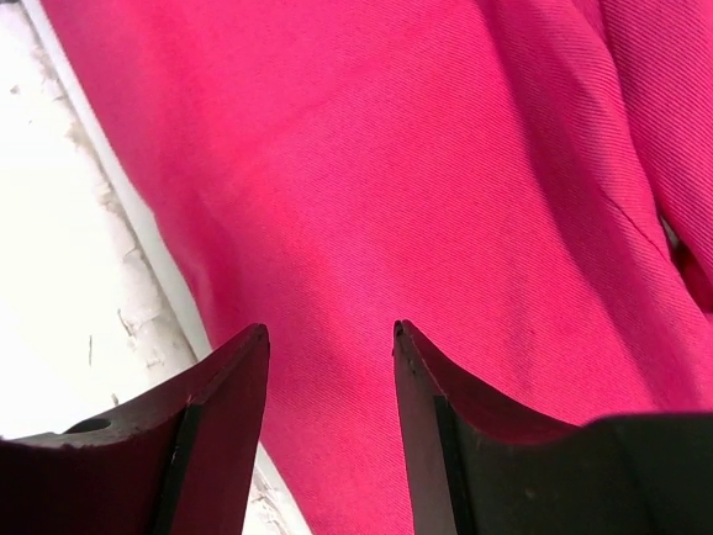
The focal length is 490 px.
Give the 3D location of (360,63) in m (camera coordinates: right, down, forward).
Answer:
(0.002, -0.099, 0.237)

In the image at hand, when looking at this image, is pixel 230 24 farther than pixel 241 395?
Yes

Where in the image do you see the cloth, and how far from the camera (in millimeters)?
[444, 155], 230 millimeters

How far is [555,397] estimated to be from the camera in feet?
0.743

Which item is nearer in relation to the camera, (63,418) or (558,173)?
(558,173)

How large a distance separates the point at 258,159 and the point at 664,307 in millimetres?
192

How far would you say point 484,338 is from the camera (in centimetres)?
23.3

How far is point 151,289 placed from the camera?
0.264m

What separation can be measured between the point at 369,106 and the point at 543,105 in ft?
0.262

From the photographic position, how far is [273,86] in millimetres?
246

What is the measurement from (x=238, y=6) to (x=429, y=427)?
23.9 centimetres

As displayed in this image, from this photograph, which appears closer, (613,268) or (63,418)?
(613,268)

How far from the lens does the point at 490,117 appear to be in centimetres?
22.7

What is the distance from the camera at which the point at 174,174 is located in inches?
9.92

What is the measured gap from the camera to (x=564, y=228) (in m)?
0.224

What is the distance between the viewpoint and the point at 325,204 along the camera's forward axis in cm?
24.4

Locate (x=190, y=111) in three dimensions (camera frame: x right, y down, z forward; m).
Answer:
(-0.087, -0.081, 0.252)

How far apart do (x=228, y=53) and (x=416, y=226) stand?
0.430 feet
